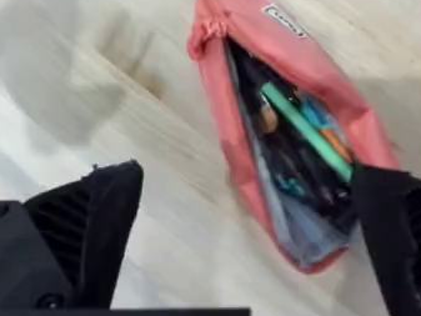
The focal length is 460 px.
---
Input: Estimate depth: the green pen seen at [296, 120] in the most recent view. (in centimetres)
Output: approximately 34 centimeters
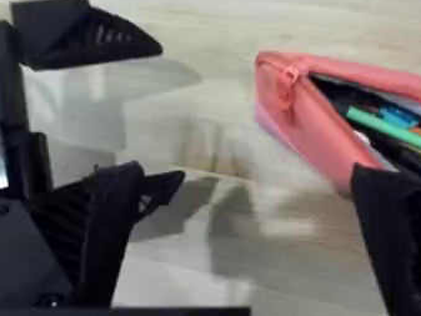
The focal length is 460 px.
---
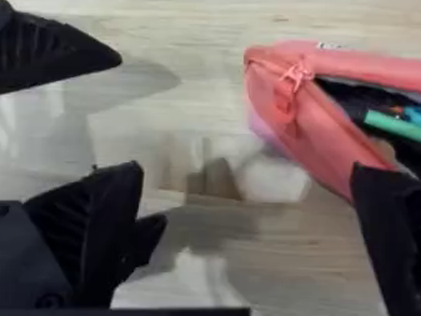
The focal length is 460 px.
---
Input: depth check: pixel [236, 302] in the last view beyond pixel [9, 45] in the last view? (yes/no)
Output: yes
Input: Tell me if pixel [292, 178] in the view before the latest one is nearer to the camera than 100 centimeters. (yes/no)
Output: yes
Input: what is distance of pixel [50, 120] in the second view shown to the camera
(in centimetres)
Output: approximately 49 centimeters
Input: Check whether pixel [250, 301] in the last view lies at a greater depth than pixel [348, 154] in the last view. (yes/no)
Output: yes
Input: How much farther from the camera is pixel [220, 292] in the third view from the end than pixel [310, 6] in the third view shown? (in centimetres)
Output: 6 centimeters
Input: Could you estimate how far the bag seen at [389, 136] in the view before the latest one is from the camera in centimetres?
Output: approximately 37 centimeters
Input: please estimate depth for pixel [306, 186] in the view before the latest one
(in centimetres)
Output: approximately 42 centimeters
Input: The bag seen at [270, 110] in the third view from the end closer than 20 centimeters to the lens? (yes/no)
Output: no
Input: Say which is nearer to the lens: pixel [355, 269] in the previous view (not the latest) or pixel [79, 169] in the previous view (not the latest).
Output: pixel [355, 269] in the previous view (not the latest)
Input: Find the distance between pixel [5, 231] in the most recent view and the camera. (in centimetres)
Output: approximately 14 centimeters
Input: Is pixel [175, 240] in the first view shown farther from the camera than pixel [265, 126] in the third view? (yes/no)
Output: yes
